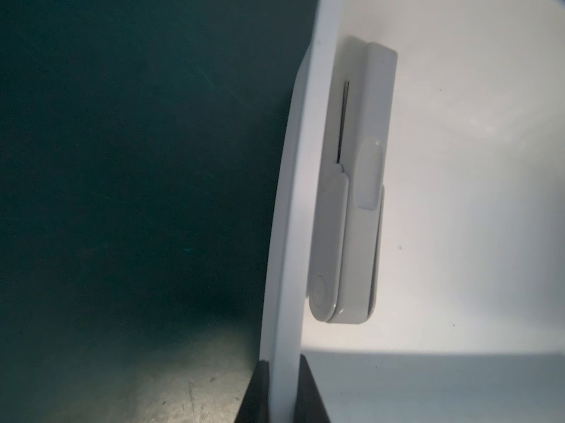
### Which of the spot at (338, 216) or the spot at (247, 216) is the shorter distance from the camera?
the spot at (338, 216)

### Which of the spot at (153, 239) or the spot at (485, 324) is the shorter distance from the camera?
the spot at (153, 239)

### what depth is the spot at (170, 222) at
12.8 centimetres

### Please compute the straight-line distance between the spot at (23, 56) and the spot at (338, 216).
16.5 centimetres

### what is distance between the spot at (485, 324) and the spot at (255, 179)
20.7 centimetres

